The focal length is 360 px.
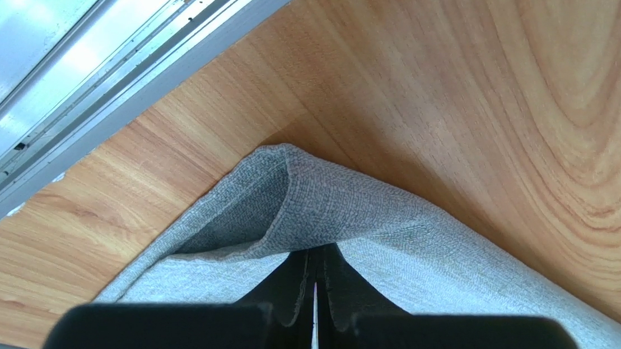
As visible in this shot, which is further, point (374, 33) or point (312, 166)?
point (312, 166)

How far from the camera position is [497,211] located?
0.140 metres

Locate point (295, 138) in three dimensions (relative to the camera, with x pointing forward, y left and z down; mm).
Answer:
(110, 4, -11)

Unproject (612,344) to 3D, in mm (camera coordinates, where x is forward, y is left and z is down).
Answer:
(237, -206, 116)

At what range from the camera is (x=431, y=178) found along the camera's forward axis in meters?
0.125

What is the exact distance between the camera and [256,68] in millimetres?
92

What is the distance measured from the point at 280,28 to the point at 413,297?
0.142 meters

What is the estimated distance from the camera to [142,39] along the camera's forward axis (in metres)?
0.087

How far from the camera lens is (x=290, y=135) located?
0.357 feet

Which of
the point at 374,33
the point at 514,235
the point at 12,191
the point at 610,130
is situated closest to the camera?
the point at 374,33

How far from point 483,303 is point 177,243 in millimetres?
146

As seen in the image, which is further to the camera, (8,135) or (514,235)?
(514,235)

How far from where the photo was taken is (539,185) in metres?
0.128

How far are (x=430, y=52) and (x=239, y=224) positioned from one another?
0.088 metres

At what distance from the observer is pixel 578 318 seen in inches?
7.91

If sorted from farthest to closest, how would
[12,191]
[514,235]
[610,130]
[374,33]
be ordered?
1. [514,235]
2. [12,191]
3. [610,130]
4. [374,33]

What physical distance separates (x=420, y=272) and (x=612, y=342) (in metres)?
0.190

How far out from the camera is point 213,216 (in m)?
0.134

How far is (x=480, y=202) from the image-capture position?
136mm

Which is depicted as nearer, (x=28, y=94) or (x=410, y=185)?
(x=28, y=94)

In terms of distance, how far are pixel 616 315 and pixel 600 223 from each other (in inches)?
5.68

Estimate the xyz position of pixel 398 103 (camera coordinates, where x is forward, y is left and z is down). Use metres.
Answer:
(0.100, -0.024, -0.019)

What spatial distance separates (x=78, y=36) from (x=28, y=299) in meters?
0.186
